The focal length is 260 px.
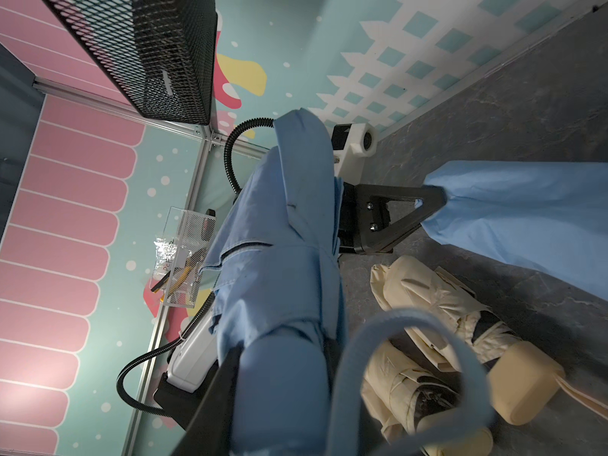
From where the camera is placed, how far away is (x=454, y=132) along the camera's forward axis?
14.64 inches

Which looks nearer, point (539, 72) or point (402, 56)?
point (539, 72)

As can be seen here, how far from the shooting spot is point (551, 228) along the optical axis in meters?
0.18

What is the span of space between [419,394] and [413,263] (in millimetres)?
131

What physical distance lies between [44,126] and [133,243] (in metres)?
0.44

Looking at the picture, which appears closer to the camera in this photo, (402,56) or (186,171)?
(402,56)

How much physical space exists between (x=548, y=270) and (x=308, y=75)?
0.44 m

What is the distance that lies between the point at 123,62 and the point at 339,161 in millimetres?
231

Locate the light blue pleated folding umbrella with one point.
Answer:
[273, 257]

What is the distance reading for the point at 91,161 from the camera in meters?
0.74

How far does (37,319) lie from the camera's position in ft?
2.30

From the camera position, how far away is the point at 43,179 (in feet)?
2.32

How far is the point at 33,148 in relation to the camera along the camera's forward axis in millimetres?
698

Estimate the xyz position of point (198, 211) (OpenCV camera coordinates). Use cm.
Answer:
(-36.1, -5.3, 83.0)

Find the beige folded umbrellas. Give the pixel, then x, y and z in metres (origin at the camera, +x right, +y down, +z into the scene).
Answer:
[423, 292], at (0.128, 0.065, 0.296)

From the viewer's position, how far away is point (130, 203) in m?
0.78

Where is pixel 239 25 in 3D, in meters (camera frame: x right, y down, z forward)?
(-0.104, -0.305, 0.394)

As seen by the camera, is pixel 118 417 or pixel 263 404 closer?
pixel 263 404

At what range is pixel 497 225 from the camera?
0.680ft
